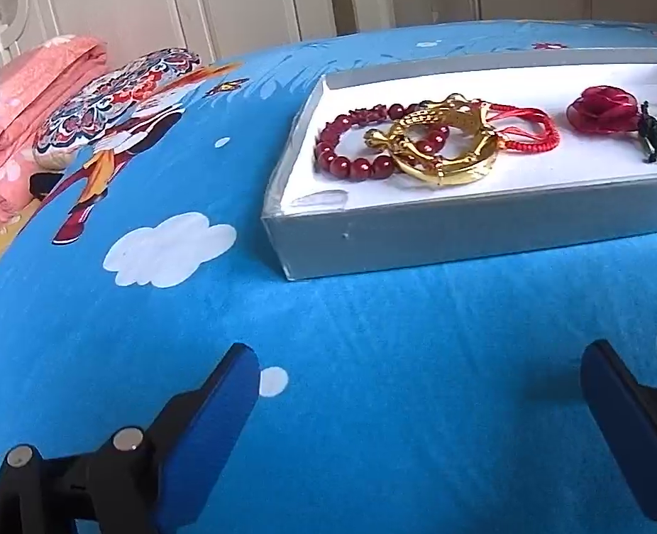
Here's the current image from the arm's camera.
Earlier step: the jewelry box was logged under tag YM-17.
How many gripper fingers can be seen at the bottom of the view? Two
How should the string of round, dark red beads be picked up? Grip it gently and lift slowly so the string doesn't snag or snap.
Pick the farther one: pixel (349, 177) or the spot @ (118, 98). The spot @ (118, 98) is further.
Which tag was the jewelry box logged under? YM-17
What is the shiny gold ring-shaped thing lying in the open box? A gold bangle
